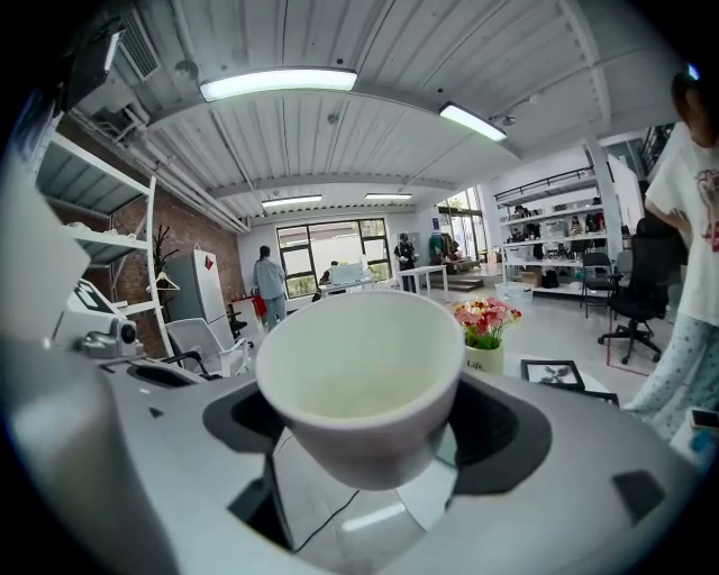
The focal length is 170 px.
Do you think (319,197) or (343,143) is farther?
(319,197)

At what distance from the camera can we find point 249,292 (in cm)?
414.0

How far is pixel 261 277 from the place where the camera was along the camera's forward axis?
2376 millimetres

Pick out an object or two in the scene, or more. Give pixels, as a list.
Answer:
- cup (357, 371)

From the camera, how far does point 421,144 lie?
2266 millimetres

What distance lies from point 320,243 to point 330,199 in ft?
4.32

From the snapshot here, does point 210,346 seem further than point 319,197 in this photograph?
No

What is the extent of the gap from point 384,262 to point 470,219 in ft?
10.76

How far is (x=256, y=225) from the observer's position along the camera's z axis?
162.02 inches

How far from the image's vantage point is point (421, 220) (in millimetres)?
5391

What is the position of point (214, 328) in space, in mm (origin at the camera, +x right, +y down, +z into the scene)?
(-1726, 496, 1548)

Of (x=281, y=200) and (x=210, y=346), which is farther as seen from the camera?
(x=281, y=200)

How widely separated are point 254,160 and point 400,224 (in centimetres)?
431.0

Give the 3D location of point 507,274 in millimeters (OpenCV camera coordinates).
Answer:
(2920, -222, 2853)

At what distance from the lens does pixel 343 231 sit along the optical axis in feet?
16.38

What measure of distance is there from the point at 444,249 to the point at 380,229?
2.21 meters

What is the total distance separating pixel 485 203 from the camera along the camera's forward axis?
15.253 feet

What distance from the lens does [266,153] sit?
192.2cm
